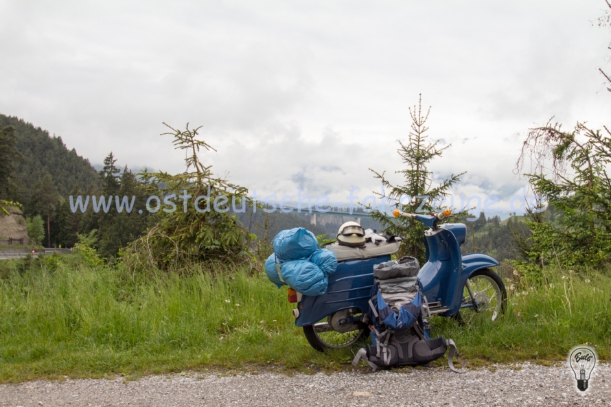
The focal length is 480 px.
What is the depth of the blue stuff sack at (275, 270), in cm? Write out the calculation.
Edge pixels: (267, 258), (280, 286)
Real span ≈ 29.0 cm
Apparent span = sqrt((280 - 267)^2 + (286 - 258)^2) = 31 px
Depth = focal length * real span / apparent span = 480 * 29.0 / 31 = 449.0 cm
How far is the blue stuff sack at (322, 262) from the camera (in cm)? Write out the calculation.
Edge pixels: (313, 252), (335, 271)
Real span ≈ 24.8 cm
Apparent span = sqrt((335 - 313)^2 + (271 - 252)^2) = 29 px
Depth = focal length * real span / apparent span = 480 * 24.8 / 29 = 410.5 cm
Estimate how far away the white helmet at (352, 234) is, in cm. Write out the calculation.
Edge pixels: (337, 234), (365, 234)
Real span ≈ 25.9 cm
Apparent span = 365 - 337 = 28 px
Depth = focal length * real span / apparent span = 480 * 25.9 / 28 = 444.0 cm
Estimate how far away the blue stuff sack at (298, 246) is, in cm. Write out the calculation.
Edge pixels: (272, 244), (318, 244)
Real span ≈ 39.5 cm
Apparent span = 318 - 272 = 46 px
Depth = focal length * real span / apparent span = 480 * 39.5 / 46 = 412.2 cm
